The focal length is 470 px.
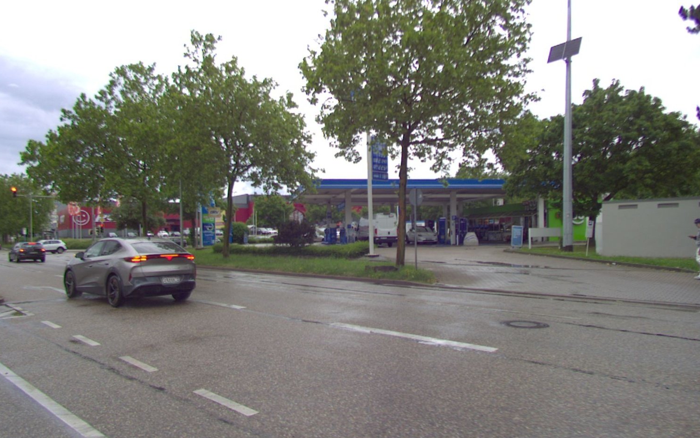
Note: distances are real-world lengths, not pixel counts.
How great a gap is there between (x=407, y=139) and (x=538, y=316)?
9483 millimetres

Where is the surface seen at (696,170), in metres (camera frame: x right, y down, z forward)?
(20.40, -2.78, 28.13)

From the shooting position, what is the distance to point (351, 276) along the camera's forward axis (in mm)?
17681

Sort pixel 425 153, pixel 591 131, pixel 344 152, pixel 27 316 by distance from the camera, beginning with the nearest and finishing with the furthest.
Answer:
pixel 27 316 → pixel 425 153 → pixel 344 152 → pixel 591 131

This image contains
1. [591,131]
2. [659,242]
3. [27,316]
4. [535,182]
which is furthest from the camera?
[535,182]

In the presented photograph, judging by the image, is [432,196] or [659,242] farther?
[432,196]

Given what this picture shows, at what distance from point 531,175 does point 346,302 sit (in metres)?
24.0

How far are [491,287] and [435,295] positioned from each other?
8.01 ft

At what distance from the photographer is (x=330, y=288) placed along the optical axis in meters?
15.0

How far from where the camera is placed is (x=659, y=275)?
50.3 ft

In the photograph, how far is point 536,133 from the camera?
1949 cm

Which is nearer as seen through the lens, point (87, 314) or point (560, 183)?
point (87, 314)

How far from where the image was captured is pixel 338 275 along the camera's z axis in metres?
18.2

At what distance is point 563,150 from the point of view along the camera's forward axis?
27825 mm

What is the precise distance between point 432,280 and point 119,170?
24.6 metres

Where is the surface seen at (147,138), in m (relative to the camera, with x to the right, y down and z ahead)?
(-11.12, -4.30, 25.59)

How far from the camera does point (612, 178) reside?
27465 mm

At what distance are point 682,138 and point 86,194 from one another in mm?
37550

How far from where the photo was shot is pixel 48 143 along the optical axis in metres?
29.6

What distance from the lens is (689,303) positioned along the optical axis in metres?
10.7

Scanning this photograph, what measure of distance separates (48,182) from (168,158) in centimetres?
912

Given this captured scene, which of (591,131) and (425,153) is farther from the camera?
(591,131)

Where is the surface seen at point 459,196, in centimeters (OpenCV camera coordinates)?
(1036, -206, 4452)
